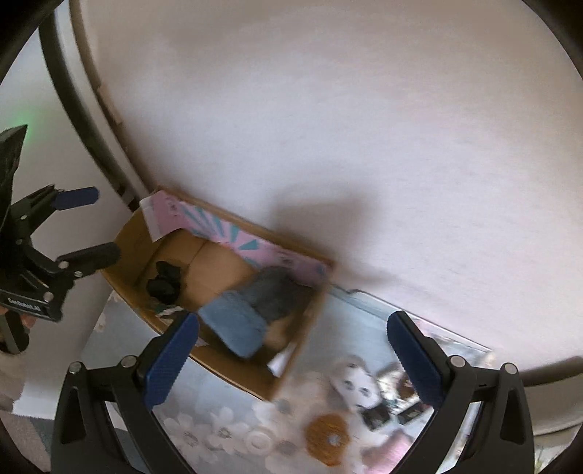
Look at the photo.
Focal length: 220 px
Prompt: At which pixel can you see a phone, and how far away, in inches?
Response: There isn't a phone in this view.

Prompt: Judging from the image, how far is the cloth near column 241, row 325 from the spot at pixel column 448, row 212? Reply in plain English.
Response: I'd say 8.6 inches.

